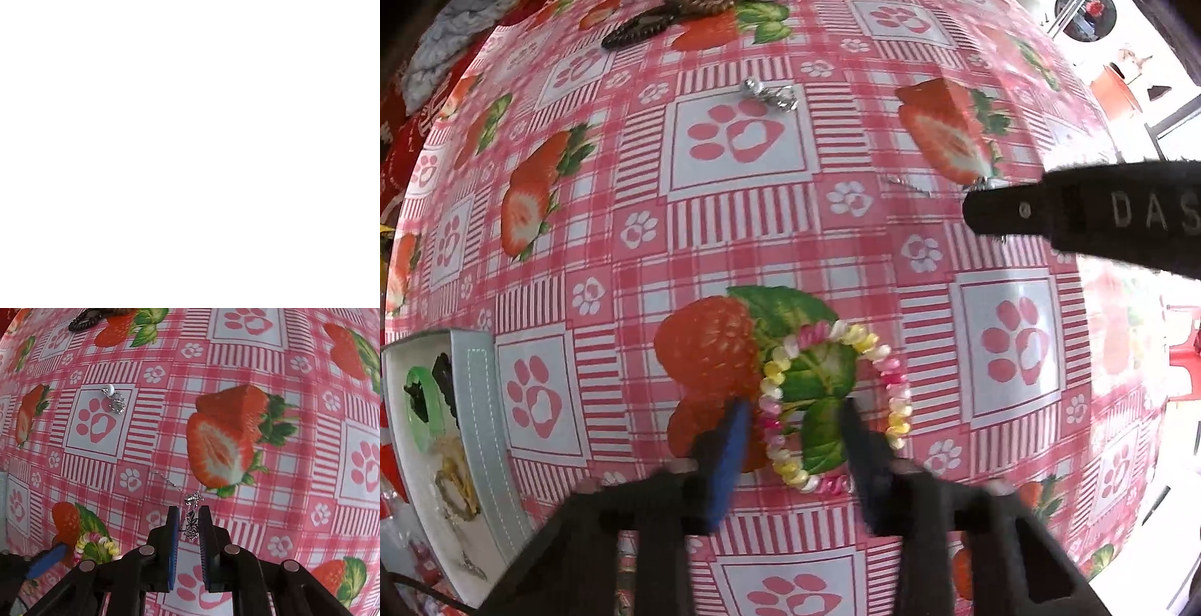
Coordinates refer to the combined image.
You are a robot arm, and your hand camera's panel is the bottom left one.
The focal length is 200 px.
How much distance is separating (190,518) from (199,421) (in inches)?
2.88

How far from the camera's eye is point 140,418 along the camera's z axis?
157 millimetres

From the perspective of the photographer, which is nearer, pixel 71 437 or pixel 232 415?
pixel 232 415

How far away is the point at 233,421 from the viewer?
143mm

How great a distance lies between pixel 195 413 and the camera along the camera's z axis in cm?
14.9

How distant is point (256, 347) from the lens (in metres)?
0.144

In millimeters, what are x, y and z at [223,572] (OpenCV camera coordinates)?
(14, 46, 71)

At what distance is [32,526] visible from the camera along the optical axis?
17.3cm

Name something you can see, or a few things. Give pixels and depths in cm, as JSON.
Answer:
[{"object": "silver pendant", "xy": [190, 519], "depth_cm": 13.2}]

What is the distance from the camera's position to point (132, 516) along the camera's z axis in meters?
0.151

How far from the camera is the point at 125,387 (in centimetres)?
16.2

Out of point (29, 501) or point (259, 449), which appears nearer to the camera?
point (259, 449)

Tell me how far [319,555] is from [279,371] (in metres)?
0.158

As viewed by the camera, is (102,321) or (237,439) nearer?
(237,439)

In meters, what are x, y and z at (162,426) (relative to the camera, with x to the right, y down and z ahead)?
(-0.022, -0.028, 0.153)

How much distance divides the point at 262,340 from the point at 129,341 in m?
0.131

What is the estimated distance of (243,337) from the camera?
14.7 centimetres

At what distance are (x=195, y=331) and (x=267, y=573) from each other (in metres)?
0.195
